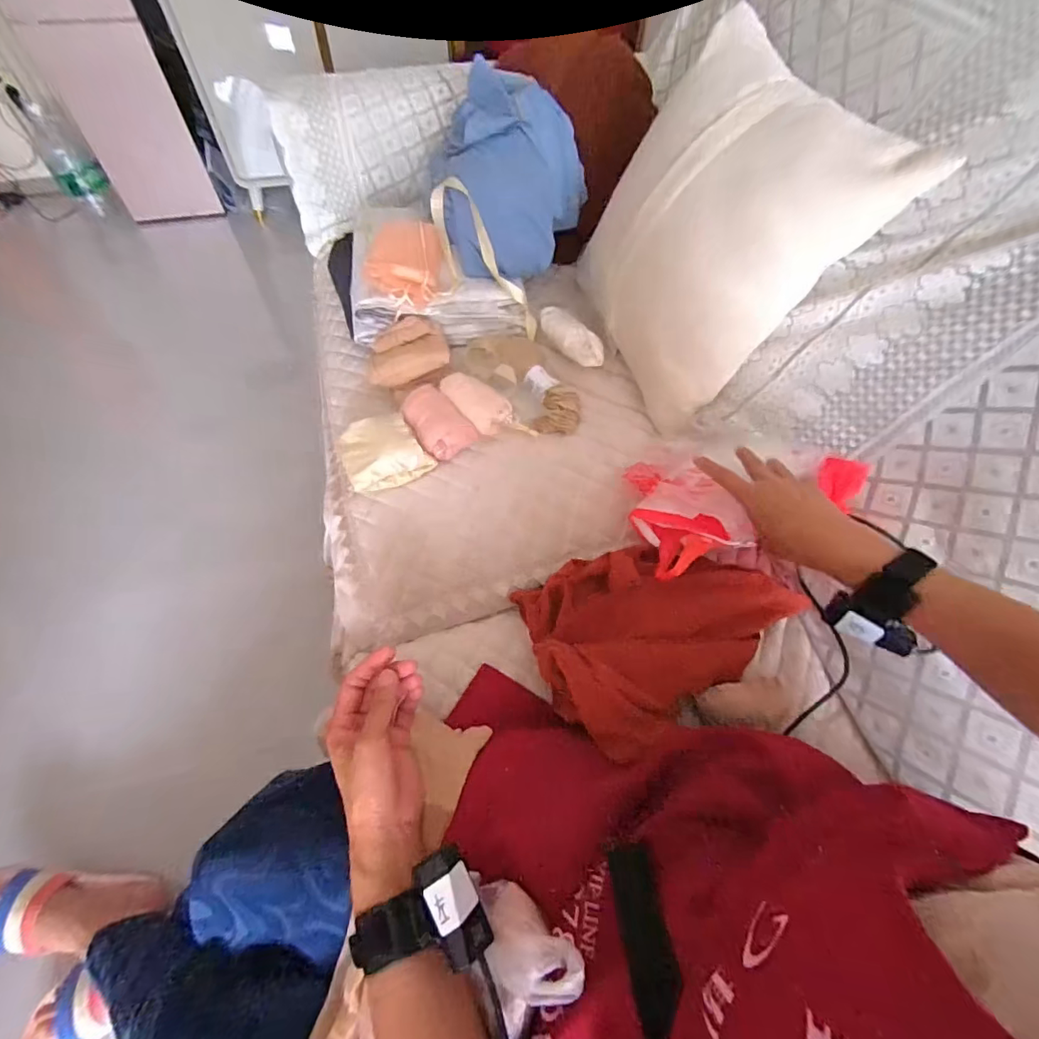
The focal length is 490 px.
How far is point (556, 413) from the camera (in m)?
0.677
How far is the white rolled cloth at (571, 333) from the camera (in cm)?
75.7
